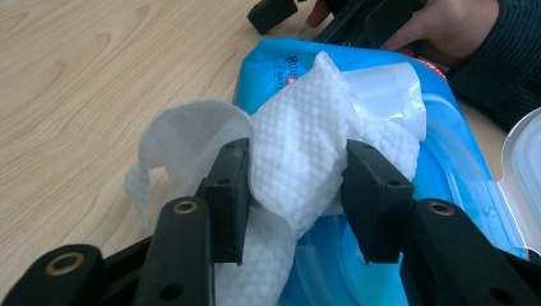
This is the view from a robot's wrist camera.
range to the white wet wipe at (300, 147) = 9 centimetres.
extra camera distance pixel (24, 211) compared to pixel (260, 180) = 6 centimetres.
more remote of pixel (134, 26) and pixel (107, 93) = Pixel (134, 26).
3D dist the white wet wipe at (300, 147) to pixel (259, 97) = 5 centimetres.
